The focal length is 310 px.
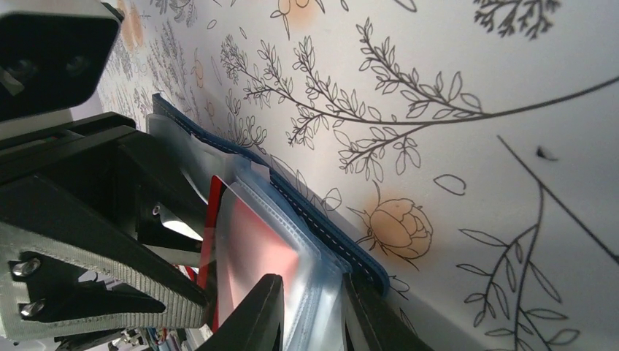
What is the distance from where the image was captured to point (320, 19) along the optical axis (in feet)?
0.267

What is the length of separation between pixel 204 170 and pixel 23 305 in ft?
0.270

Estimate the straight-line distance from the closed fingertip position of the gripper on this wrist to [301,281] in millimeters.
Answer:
7

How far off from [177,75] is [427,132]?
0.542 feet

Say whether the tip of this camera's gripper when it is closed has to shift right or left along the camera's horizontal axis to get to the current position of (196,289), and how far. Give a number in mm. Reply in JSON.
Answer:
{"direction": "left", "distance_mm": 45}

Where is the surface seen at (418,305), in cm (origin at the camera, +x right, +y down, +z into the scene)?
(2.8, 3.3, 8.1)

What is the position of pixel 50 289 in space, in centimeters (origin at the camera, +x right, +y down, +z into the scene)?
(-10.2, 4.4, 12.2)

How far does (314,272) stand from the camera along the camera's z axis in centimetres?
9.6

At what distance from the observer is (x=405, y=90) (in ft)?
0.220

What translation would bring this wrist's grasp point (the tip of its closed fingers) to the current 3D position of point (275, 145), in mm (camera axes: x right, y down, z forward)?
(-15, -46, 21)

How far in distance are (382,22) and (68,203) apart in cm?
11.7

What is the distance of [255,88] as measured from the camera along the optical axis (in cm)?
11.7

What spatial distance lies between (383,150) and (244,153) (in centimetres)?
7.4

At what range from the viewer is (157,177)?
0.141m

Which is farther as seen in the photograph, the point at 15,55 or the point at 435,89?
the point at 15,55

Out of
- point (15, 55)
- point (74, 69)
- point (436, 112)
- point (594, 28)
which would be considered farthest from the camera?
point (74, 69)

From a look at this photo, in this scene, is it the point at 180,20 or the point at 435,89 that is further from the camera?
the point at 180,20

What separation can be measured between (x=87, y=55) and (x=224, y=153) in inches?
2.38

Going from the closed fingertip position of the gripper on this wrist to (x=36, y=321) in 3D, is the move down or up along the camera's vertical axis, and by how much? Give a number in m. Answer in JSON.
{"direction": "down", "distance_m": 0.020}

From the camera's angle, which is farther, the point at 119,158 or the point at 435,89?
the point at 119,158

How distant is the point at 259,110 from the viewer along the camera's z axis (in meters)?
0.119

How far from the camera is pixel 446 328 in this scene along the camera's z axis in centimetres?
7.5

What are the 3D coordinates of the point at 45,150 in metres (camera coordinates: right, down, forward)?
(-0.105, -0.011, 0.123)

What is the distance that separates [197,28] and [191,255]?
0.349 ft

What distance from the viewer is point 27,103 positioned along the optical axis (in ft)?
0.357

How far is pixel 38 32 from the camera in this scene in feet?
0.307

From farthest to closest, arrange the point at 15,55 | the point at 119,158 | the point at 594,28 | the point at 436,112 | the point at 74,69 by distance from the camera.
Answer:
the point at 119,158 > the point at 74,69 > the point at 15,55 > the point at 436,112 > the point at 594,28
